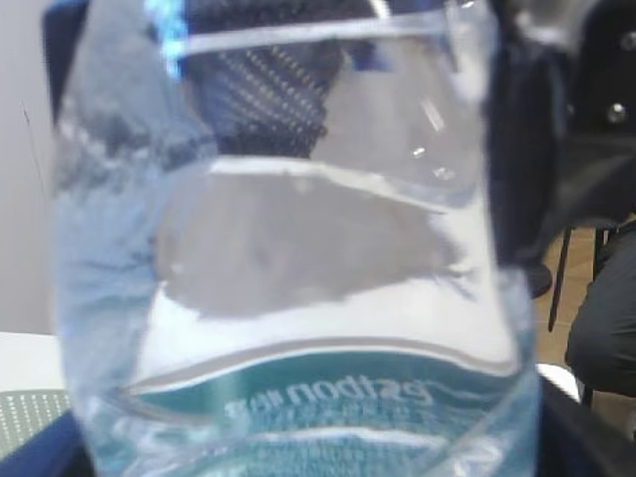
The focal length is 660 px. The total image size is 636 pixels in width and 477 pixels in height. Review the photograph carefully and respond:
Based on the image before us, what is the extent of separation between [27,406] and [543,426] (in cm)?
63.9

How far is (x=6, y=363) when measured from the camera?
2.829 ft

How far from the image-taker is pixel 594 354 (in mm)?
1248

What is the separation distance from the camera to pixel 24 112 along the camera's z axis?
1.491m

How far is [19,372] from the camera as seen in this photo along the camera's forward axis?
0.841 m

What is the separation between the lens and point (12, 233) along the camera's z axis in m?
1.489

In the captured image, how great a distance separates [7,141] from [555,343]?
4.317 feet

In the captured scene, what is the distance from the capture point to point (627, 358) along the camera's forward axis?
4.064 feet

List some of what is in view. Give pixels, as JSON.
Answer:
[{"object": "water bottle", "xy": [295, 280]}]

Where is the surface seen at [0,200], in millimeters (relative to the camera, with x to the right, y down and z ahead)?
(-689, -82, 1441)

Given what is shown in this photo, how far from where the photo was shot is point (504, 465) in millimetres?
88

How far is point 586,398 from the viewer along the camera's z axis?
4.768ft

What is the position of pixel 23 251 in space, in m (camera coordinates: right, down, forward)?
(-0.680, 0.031, 1.531)
